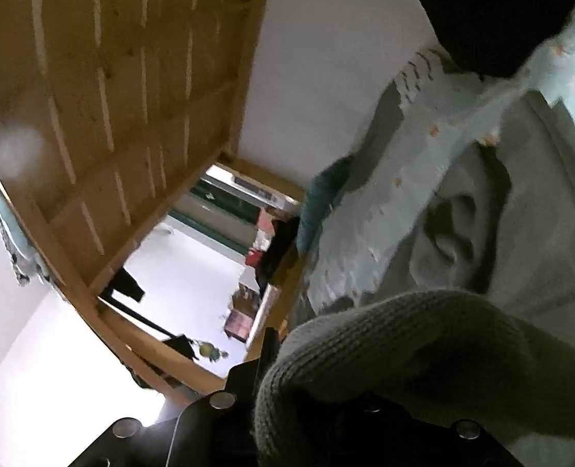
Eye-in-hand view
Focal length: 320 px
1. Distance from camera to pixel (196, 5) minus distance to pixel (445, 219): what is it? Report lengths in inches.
Seen from the camera, pixel (196, 5) lies further off than pixel (445, 219) by about 20.8in.
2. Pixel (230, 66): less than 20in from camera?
No.
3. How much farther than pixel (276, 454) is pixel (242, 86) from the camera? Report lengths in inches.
In this image, pixel (242, 86) is behind pixel (276, 454) by roughly 54.6in.
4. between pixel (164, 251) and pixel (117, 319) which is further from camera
Of the two, pixel (164, 251) and pixel (117, 319), the farther is pixel (164, 251).
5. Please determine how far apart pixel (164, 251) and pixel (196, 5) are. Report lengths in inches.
Straight-line distance, pixel (164, 251) to pixel (196, 5): 92.7in.
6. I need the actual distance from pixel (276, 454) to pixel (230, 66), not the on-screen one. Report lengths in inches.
The actual distance between pixel (276, 454) and pixel (230, 66) is close to 60.1in.
